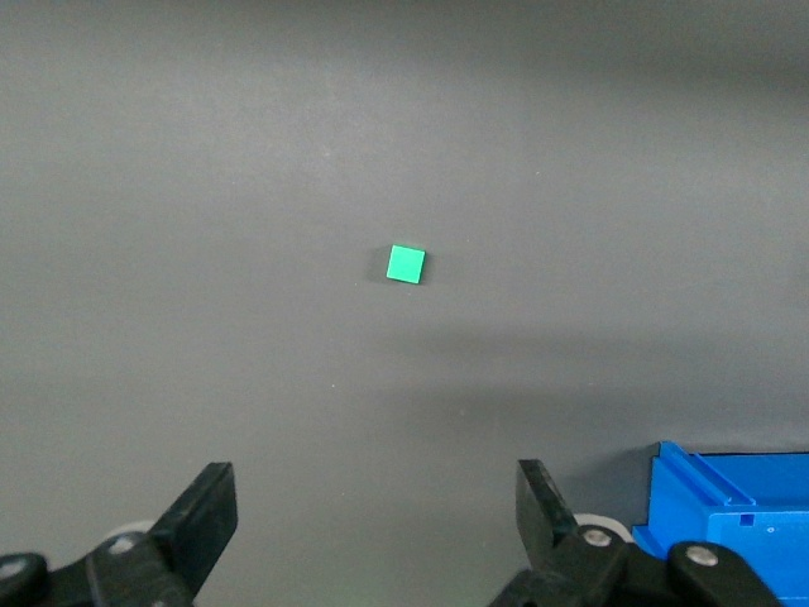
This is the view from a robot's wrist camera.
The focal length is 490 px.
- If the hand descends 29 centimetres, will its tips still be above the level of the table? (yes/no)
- yes
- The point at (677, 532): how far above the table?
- approx. 7.6 centimetres
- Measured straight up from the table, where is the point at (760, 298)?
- approx. 0.0 centimetres
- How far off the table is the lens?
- approx. 55.8 centimetres
